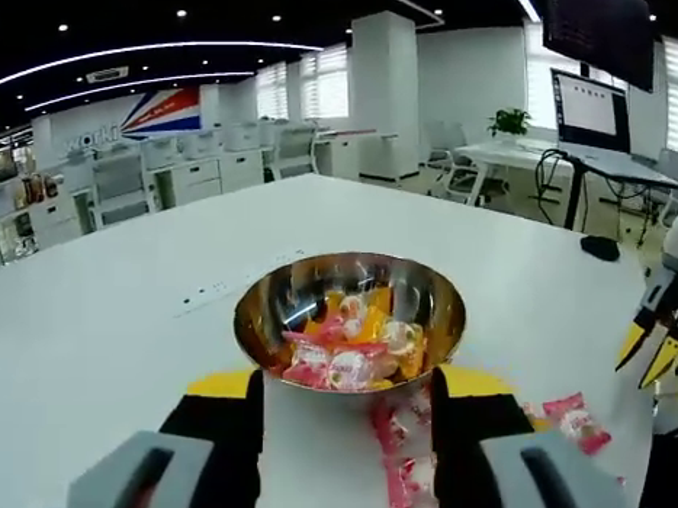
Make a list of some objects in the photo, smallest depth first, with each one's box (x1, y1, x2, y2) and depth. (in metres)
1. shiny metal bowl: [234, 253, 466, 390]; 0.317 m
2. black computer mouse: [581, 235, 620, 261]; 0.465 m
3. black monitor: [552, 68, 630, 154]; 0.667 m
4. white cabinet: [170, 158, 222, 206]; 2.098 m
5. white cabinet: [219, 149, 263, 193]; 2.364 m
6. green potted plant: [488, 109, 530, 136]; 2.414 m
7. office chair: [425, 122, 508, 203]; 2.450 m
8. office chair: [269, 123, 319, 180]; 2.709 m
9. white cabinet: [315, 138, 360, 180]; 3.027 m

